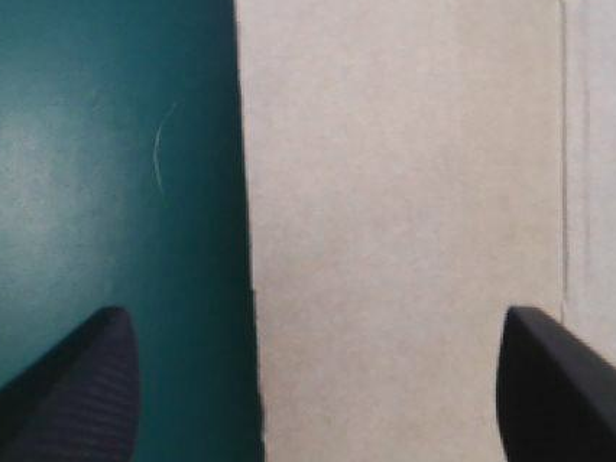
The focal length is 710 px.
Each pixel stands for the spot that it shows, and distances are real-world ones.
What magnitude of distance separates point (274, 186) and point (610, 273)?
11.5 cm

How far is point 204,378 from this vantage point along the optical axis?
23.2cm

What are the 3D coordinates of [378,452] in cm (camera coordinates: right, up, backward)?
(1.9, -6.1, -20.2)

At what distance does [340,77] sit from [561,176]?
0.082m

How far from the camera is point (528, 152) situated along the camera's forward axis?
0.215 meters

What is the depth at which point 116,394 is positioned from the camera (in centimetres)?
10.9

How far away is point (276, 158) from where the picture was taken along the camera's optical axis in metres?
0.178

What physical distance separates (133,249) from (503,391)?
0.456 ft

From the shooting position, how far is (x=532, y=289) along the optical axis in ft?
0.724

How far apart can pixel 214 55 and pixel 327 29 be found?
0.048 m

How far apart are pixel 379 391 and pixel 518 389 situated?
0.093 meters

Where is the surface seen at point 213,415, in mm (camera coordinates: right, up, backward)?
(-30, -58, -234)

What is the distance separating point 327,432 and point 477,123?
0.096m

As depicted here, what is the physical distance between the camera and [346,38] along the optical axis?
183 mm

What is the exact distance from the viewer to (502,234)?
0.703 feet

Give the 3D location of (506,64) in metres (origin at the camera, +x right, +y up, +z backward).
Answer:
(0.059, 0.049, -0.208)

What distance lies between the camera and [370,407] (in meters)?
0.200

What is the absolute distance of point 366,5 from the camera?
0.184 metres
